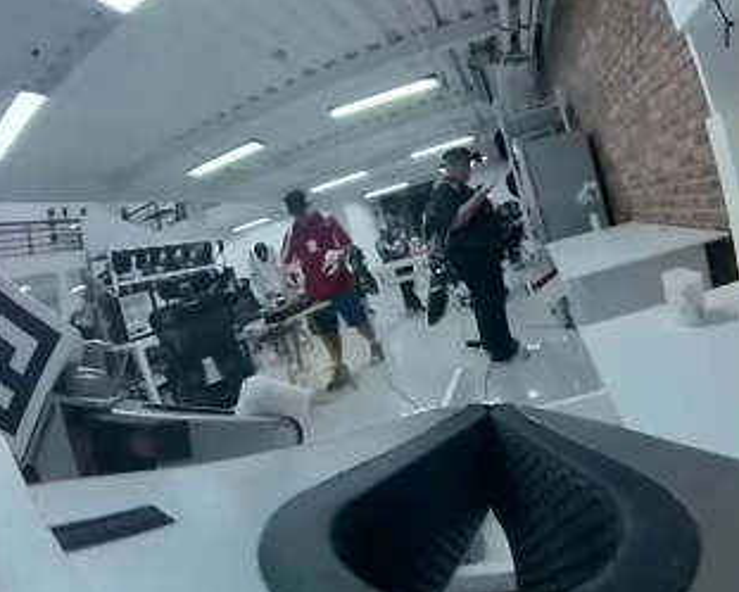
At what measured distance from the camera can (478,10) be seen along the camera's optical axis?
2.420 meters

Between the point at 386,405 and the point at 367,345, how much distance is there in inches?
56.65

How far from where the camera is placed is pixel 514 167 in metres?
2.783

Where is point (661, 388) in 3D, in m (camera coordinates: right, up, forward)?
(0.321, -0.126, 0.323)

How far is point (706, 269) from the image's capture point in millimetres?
844

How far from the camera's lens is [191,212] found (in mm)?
4970

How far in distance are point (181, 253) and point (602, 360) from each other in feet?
17.582

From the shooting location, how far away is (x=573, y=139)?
6.959 ft

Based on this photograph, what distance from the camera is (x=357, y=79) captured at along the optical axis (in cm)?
320.2

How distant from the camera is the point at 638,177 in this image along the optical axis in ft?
4.834

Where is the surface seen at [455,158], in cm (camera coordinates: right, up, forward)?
(52.8, 90.5, 221.2)

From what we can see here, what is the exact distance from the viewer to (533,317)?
3.026 m

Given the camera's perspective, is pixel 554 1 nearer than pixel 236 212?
Yes

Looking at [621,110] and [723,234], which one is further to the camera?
[621,110]

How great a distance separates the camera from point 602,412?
0.556 metres

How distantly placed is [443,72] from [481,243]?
2290 mm

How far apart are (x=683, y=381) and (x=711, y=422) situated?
8.9 cm

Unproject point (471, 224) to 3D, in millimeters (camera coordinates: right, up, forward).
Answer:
(642, 453, 2225)

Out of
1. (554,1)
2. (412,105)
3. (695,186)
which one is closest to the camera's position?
(695,186)

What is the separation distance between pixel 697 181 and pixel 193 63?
3.660m

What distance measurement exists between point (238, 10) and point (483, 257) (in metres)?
2.483

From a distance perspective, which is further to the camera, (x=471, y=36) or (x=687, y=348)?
(x=471, y=36)

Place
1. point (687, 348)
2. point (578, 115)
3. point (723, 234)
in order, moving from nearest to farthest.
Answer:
point (687, 348)
point (723, 234)
point (578, 115)
